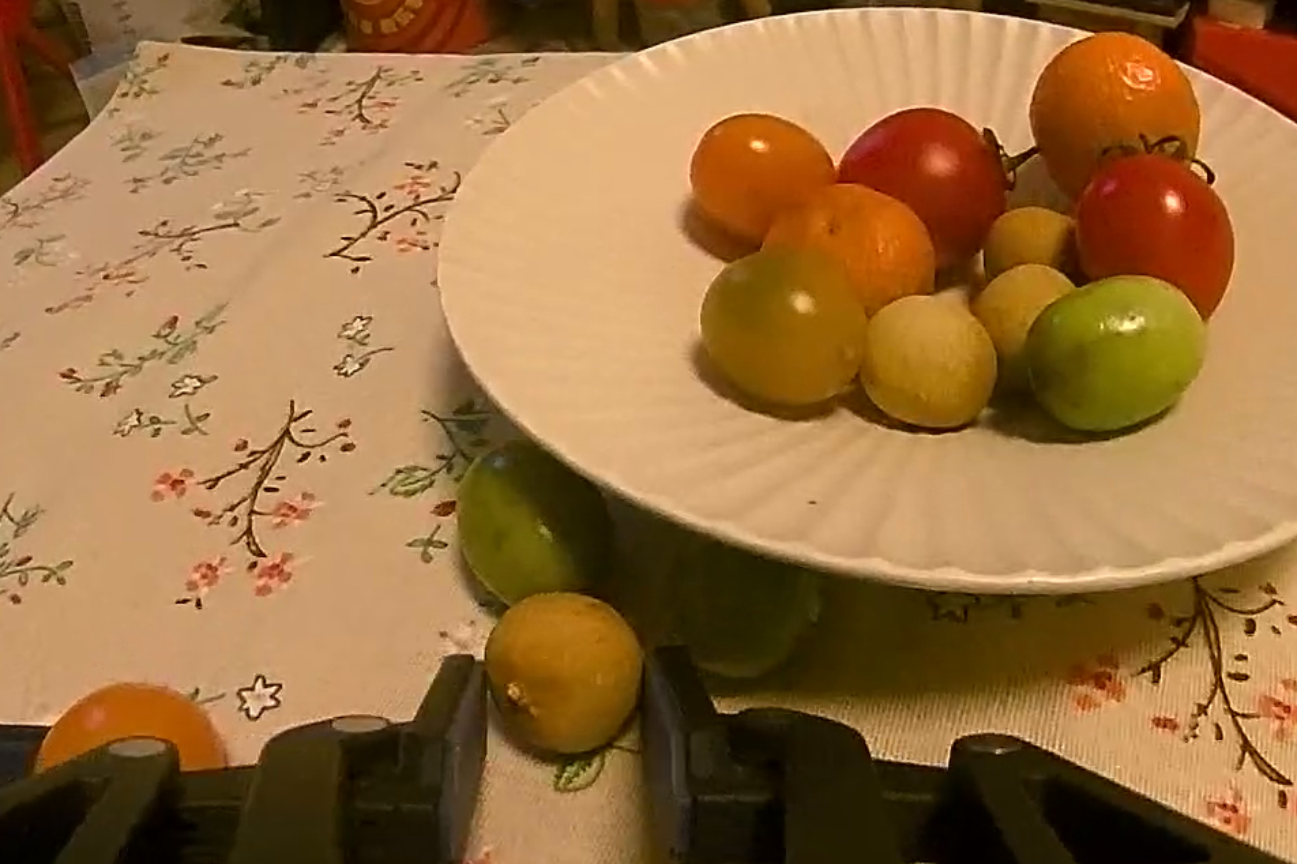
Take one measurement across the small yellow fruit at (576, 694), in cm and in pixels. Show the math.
True size: about 2.6 cm
Endpoints: (539, 594), (597, 752)
Size in the image = sqrt((597 - 539)^2 + (752 - 594)^2) = 168 px
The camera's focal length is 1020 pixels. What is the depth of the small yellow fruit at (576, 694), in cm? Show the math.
Depth = focal length * true size / size in the image = 1020 * 2.6 / 168 = 15.8 cm
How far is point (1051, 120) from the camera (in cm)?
20.2
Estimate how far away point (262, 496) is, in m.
0.221
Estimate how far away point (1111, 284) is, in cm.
16.0
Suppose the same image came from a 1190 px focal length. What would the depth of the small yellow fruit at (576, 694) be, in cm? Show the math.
Depth = focal length * true size / size in the image = 1190 * 2.6 / 168 = 18.4 cm
